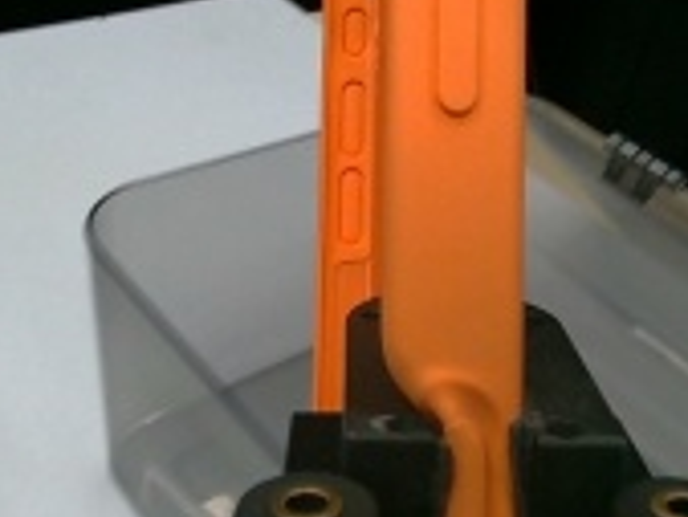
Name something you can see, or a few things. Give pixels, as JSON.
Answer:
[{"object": "bin", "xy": [189, 315]}, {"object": "case", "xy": [433, 116]}]

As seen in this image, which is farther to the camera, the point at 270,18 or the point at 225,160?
the point at 270,18

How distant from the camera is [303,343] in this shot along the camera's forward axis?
34.2 centimetres

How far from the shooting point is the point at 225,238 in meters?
0.280

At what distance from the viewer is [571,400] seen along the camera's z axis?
0.264 feet

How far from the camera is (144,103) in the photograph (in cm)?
47.8

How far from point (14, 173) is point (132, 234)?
191 mm

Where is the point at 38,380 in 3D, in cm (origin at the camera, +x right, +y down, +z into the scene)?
(-10.9, 4.4, 31.6)

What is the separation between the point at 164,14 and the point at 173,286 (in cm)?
33.9

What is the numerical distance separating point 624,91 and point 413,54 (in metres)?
1.427

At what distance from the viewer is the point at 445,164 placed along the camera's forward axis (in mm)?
77

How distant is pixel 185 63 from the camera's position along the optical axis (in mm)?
518

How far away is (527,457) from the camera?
0.074 metres

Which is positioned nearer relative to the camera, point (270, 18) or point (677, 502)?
point (677, 502)

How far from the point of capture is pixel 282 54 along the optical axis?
54.2cm

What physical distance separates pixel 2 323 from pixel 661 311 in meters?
0.248

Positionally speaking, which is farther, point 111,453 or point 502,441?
point 111,453

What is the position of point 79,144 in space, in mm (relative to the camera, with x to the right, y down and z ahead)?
(-130, -56, 440)
